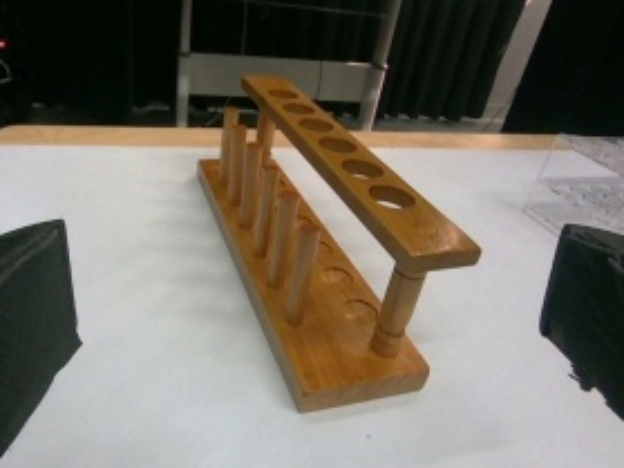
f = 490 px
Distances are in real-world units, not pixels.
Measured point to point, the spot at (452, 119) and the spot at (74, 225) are 2654 mm apart.
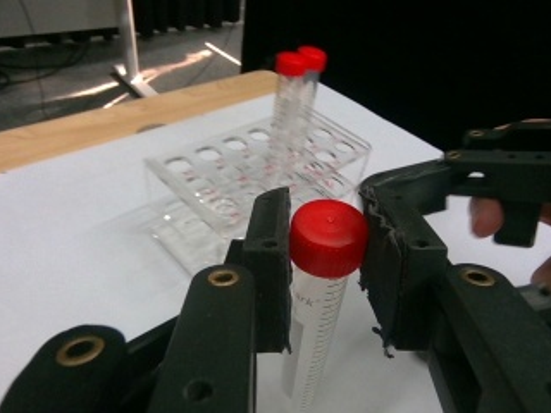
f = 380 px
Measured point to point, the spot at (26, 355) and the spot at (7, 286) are 55 mm apart.
